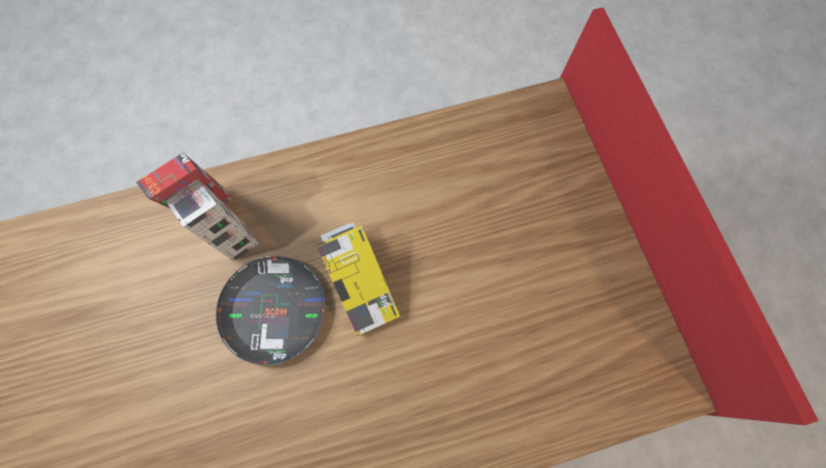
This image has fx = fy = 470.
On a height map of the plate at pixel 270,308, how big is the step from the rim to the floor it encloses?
approx. 18 mm
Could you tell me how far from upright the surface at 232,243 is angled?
approx. 0 degrees
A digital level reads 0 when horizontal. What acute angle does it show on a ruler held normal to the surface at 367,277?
approx. 60 degrees
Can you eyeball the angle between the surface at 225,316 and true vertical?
approx. 58 degrees
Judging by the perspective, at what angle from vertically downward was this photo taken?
approx. 18 degrees
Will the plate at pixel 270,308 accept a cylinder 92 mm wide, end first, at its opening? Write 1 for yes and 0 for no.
1
